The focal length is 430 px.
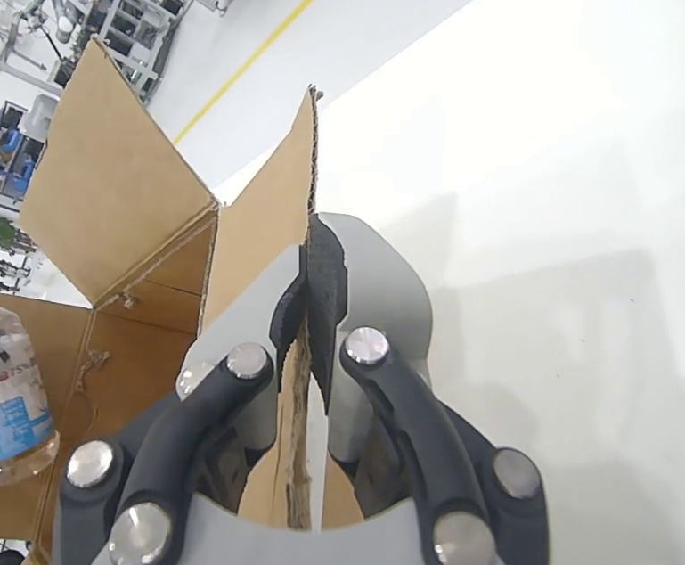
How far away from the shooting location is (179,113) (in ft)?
11.138

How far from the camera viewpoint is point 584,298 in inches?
9.34

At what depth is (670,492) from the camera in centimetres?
19.1

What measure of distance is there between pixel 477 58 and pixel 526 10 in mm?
48

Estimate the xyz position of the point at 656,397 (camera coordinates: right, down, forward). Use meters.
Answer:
(0.145, 0.053, 0.203)

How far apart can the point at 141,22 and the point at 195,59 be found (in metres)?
1.544

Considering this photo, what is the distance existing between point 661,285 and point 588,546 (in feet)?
0.424

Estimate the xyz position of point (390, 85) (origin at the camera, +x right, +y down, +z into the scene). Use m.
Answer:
(0.046, -0.196, 0.414)

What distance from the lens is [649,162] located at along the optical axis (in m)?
0.226

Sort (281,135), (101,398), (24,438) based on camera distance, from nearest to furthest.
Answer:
(24,438)
(101,398)
(281,135)

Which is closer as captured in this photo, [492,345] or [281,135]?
[492,345]

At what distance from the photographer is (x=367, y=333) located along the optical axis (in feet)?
0.295

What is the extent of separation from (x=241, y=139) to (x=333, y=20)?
0.793 m

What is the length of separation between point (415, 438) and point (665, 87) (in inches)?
10.26

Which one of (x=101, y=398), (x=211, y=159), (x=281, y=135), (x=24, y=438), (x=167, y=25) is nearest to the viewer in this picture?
(x=24, y=438)

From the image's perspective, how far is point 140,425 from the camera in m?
0.076

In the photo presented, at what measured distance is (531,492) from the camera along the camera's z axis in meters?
0.070

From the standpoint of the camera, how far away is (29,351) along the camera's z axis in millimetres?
361

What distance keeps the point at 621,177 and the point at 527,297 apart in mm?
84

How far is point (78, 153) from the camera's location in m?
0.284

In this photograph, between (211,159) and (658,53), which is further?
(211,159)

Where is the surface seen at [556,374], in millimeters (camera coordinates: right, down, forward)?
(115, 50, 240)

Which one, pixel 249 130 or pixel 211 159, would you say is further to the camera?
pixel 211 159
